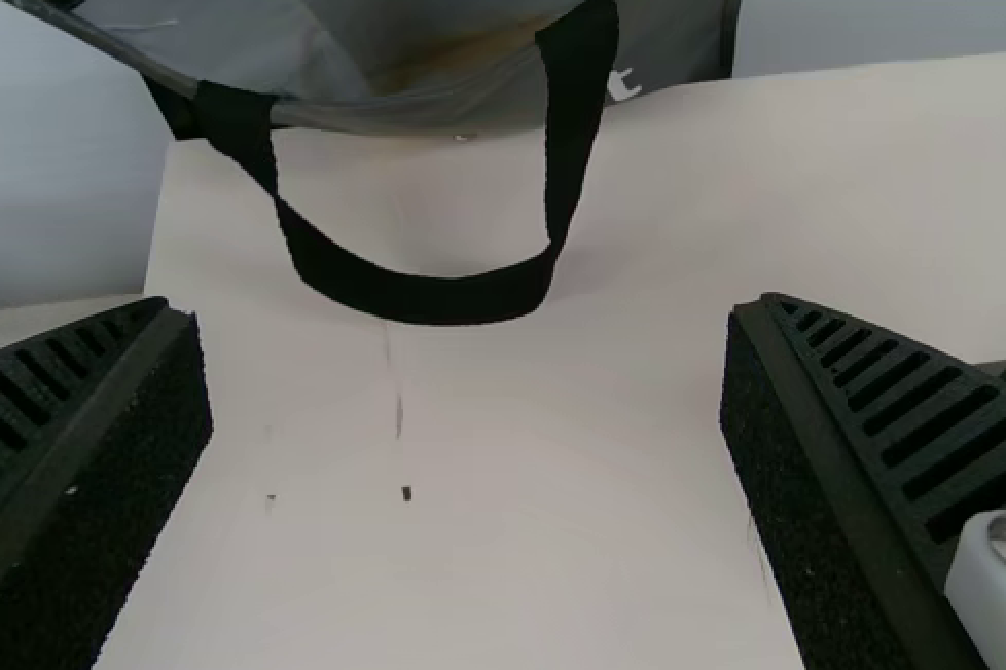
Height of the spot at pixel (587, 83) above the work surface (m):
0.166
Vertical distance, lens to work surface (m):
0.340
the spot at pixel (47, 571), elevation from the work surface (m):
0.261
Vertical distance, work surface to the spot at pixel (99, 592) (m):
0.248
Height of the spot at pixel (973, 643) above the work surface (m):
0.269
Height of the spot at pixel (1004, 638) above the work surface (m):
0.273
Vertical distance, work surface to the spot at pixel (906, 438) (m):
0.258
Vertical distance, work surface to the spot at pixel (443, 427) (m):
0.000
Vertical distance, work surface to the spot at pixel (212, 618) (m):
0.000
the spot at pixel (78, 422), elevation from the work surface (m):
0.256
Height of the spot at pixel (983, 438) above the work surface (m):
0.260
